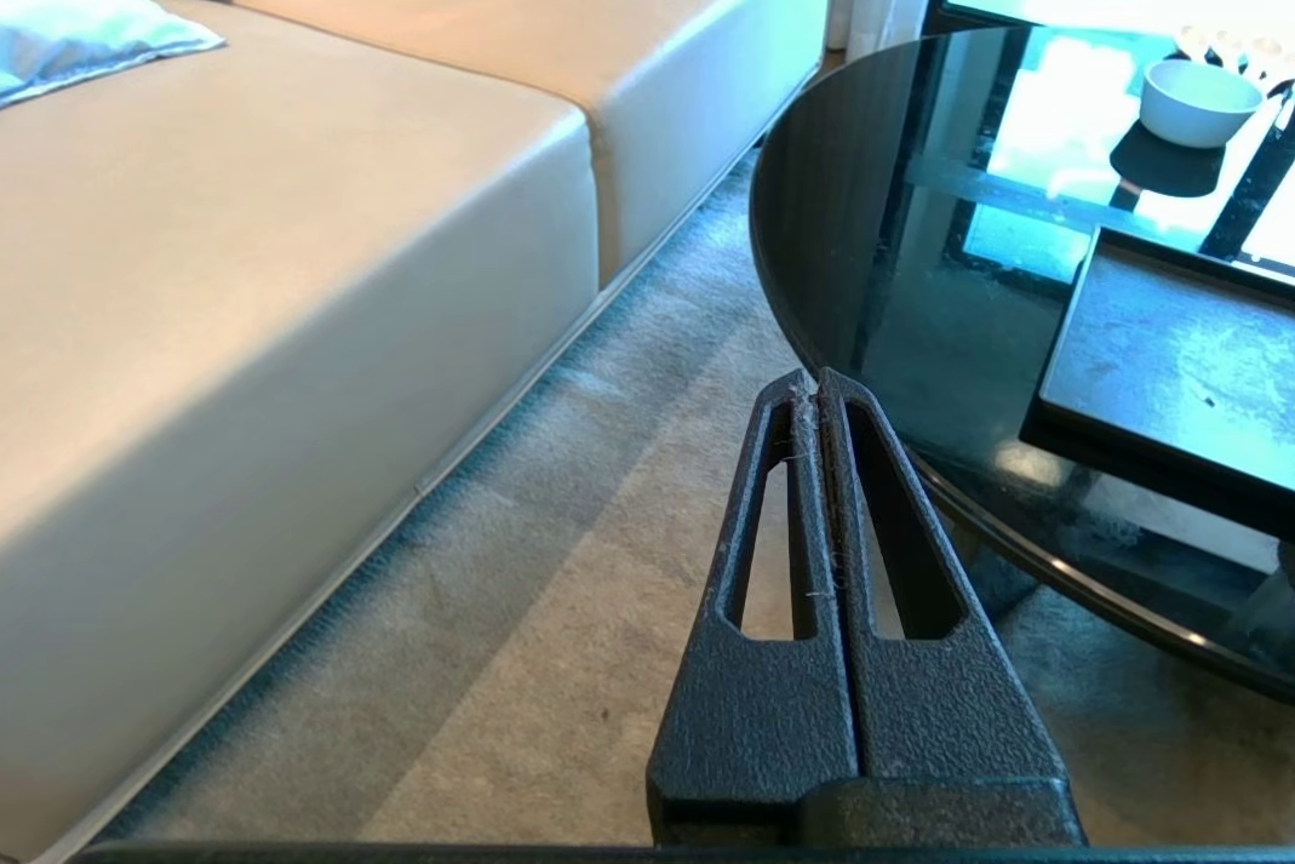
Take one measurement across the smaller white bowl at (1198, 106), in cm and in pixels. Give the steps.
True size ≈ 10.3 cm
Endpoints: (1142, 92), (1246, 118)
Size in pixels = √((1246 - 1142)² + (118 - 92)²) = 107 px
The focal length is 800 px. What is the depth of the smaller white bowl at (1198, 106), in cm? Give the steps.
Depth = focal length · true size / size in pixels = 800 · 10.3 / 107 = 77.0 cm
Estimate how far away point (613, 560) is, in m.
0.970
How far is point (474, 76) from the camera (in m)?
0.905
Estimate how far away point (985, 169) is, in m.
0.766
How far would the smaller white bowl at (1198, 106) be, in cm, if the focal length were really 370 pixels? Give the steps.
Depth = focal length · true size / size in pixels = 370 · 10.3 / 107 = 35.6 cm
